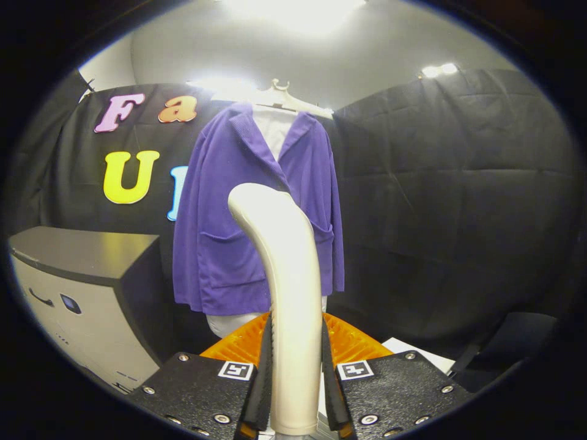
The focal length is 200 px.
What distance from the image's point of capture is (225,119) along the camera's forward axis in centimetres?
42.7

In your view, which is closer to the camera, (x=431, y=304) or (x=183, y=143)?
(x=431, y=304)

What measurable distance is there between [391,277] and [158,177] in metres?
1.211

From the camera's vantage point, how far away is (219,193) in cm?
41.8

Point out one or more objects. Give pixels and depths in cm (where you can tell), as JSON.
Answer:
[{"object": "white hanger", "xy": [281, 98]}, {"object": "garment steamer", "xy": [284, 275], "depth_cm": 11.8}, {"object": "purple jacket", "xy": [224, 265], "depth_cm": 41.3}, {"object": "white sheet", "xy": [435, 359]}, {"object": "white shirt", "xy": [274, 131], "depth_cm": 49.1}]

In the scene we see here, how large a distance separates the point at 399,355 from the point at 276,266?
3.65 inches

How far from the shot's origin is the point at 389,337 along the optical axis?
695mm

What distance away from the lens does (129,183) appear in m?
0.719

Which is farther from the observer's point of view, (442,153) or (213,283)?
(442,153)

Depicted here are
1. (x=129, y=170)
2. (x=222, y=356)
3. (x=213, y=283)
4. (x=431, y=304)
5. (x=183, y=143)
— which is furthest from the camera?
(x=183, y=143)

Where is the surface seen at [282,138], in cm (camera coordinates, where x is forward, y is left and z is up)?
(49.4, 3.1, 25.0)

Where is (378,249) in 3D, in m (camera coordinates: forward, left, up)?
(0.849, -0.389, -0.149)

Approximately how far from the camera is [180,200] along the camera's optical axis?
409mm

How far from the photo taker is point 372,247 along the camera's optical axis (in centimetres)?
88.1

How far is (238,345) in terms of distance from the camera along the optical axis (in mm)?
85

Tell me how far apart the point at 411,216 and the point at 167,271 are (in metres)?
1.117

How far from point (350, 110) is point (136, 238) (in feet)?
4.362

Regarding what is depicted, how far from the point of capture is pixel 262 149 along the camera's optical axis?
446 millimetres
